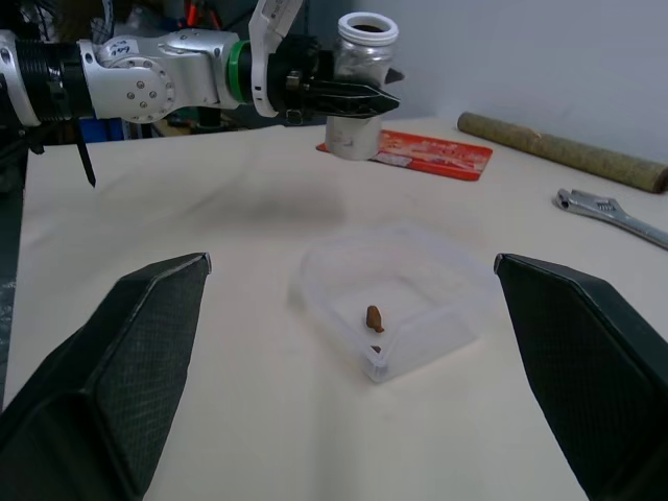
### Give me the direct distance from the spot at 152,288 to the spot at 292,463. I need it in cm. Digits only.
16.0

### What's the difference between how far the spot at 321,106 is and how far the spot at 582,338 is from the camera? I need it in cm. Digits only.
26.6

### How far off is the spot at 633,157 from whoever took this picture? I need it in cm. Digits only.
62.8

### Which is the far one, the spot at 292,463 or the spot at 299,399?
spot at 299,399

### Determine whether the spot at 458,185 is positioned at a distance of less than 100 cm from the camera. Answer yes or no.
yes

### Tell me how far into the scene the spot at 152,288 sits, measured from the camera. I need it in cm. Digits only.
7.1

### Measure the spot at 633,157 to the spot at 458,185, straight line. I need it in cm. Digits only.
29.3

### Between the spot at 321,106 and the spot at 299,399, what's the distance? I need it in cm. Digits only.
22.5

